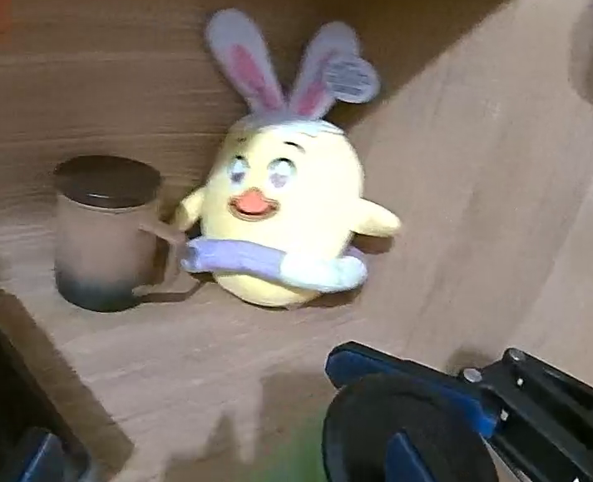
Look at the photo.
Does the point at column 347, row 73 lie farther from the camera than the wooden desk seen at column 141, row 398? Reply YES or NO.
YES

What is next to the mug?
A yellow plush toy with bunny ears

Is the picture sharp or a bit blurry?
A bit blurry

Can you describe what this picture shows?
A yellow chick-like plush toy with bunny ears sits beside a brownish mug on a wood-grain surface, with parts of a dark gripper in the foreground.

